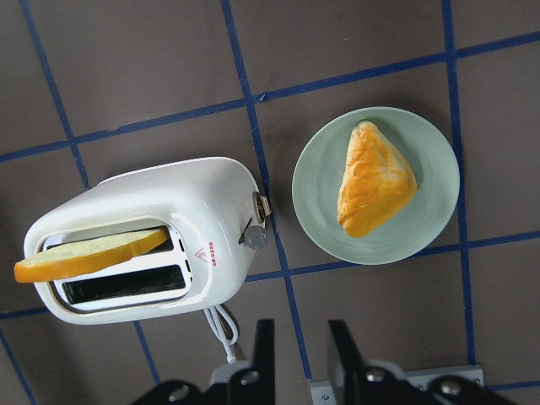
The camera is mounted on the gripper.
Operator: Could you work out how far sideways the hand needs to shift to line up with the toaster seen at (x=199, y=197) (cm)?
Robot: Left by 8.0 cm
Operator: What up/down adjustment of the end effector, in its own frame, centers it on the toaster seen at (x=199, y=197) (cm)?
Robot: Up by 4.4 cm
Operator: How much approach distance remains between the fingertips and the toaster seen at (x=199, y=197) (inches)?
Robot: About 8.2 in
